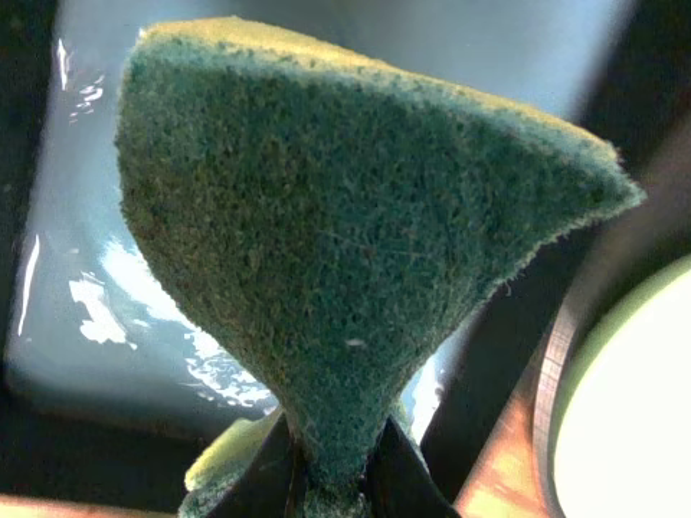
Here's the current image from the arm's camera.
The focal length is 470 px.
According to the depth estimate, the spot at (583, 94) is 17 centimetres from the camera.
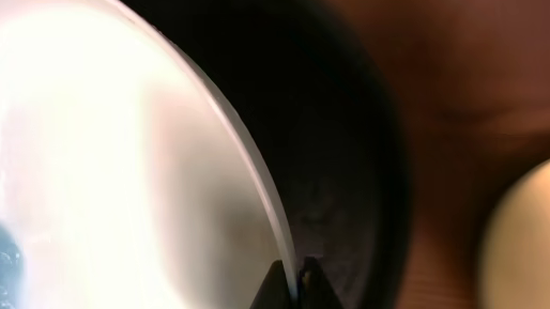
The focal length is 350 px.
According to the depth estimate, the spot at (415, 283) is 24 centimetres from the camera.
